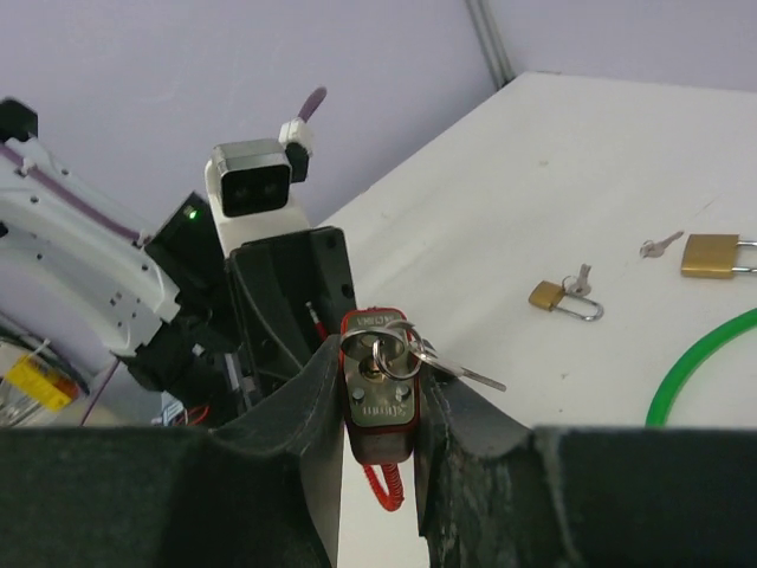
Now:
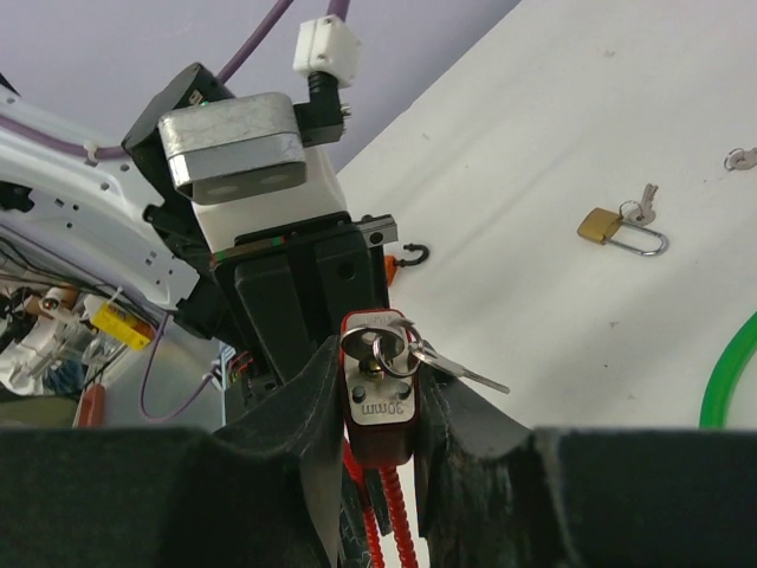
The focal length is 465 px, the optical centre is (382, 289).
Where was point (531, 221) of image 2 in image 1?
[486, 291]
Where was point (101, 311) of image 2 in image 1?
[19, 365]
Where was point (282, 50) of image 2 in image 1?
[256, 126]
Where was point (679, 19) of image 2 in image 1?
[594, 144]
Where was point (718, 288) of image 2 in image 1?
[644, 346]
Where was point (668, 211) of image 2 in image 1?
[600, 286]
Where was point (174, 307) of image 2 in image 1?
[132, 352]
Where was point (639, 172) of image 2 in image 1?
[572, 256]
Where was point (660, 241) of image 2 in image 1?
[597, 309]
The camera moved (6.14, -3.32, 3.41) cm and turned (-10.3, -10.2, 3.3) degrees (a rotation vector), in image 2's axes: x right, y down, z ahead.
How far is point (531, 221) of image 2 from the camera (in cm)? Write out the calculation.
In image 1: (486, 291)
Lens distortion: small
Without the rotation = (486, 291) rotated by (10.3, 10.2, -3.3) degrees = (578, 195)
Disparity in x = 578 − 531 = 47 px
Pixels from centre = 578 − 382 = 196 px
Depth = (focal length × move right − pixels from centre × move ahead) / disparity = (465 × 6.14 − 196 × 3.41) / 47 = (2855.1 − 668.36) / 47 = 2186.74 / 47 = 46.5 cm
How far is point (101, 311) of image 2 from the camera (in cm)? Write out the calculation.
In image 1: (19, 365)
Lens distortion: small
Without the rotation = (19, 365) rotated by (10.3, 10.2, -3.3) degrees = (143, 293)
Disparity in x = 143 − 101 = 42 px
Pixels from centre = 143 − 382 = -239 px
Depth = (focal length × move right − pixels from centre × move ahead) / disparity = (465 × 6.14 − (-239) × 3.41) / 42 = (2855.1 − (-814.99)) / 42 = 3670.09 / 42 = 87.4 cm
